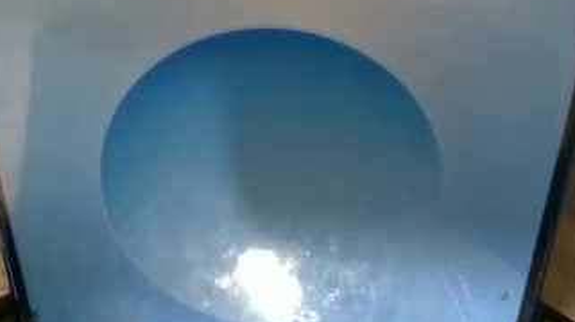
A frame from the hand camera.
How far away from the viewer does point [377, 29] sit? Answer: 0.066 m
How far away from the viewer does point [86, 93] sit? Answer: 0.070 m
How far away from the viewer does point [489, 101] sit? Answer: 0.070 m
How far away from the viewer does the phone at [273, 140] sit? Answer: 0.073 m
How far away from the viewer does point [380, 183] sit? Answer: 0.075 m
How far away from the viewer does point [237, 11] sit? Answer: 0.065 m
